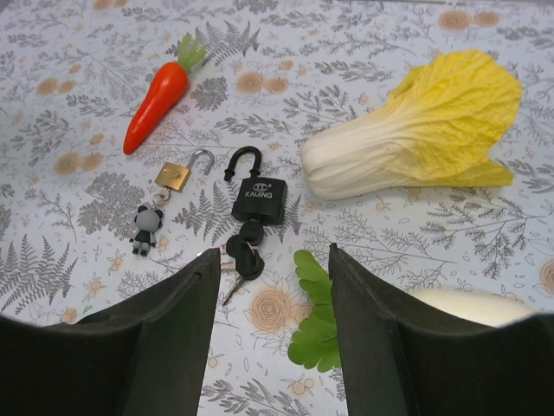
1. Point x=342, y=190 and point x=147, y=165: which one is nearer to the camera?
Point x=342, y=190
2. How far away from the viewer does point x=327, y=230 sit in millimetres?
374 mm
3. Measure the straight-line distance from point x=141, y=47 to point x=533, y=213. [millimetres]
599 mm
